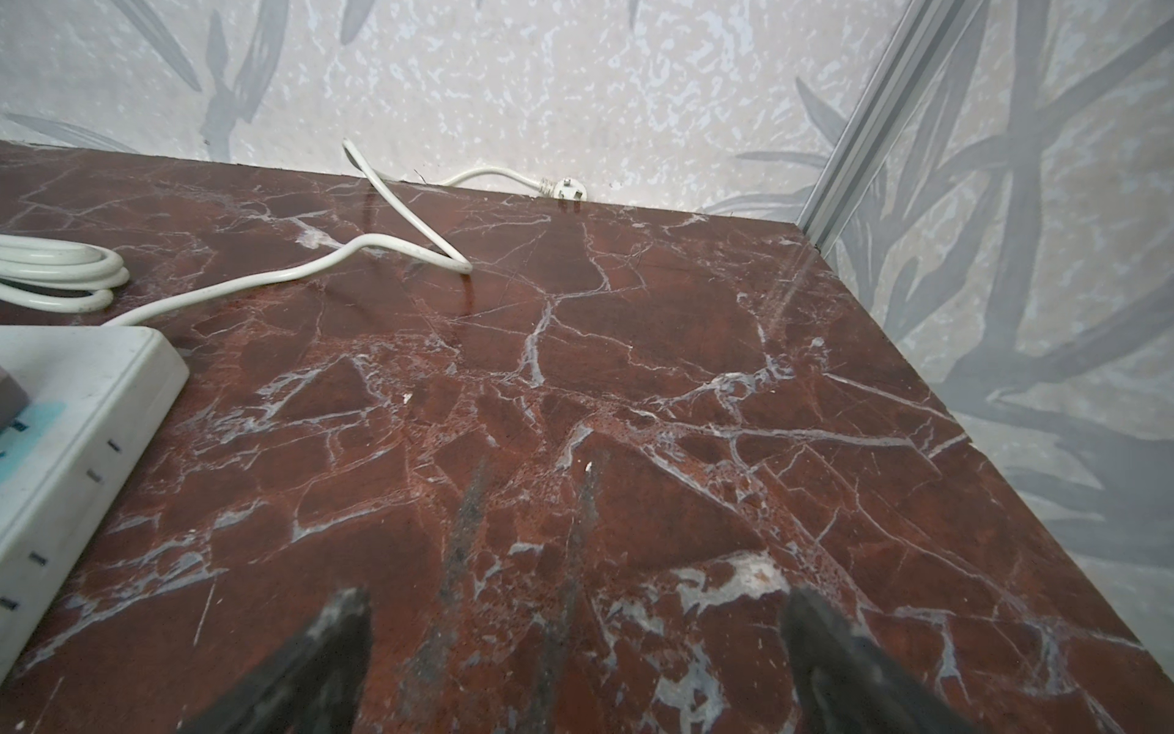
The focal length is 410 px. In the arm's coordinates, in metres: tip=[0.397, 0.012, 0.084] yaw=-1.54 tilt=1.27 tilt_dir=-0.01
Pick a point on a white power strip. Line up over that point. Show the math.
White power strip: at (104, 378)
Where the gripper would land: (541, 687)
Offset right in the picture ≈ -0.185 m
Offset up in the picture ≈ 0.089 m
Picture right, in the arm's axes = (cos(yaw), sin(yaw)) = (cos(-1.54), sin(-1.54)) = (0.031, -1.000)
Picture up, in the arm's axes = (-sin(yaw), cos(yaw)) = (1.000, 0.031)
Move = offset right * picture right + offset up * picture up = -0.185 * (0.031, -1.000) + 0.089 * (1.000, 0.031) = (0.083, 0.188) m
Goal = tip + move = (0.397, 0.012) + (0.083, 0.188) = (0.480, 0.200) m
Length of the move = sqrt(0.083^2 + 0.188^2) = 0.206 m
Already lined up (within 0.02 m)? 0.206 >= 0.02, so no
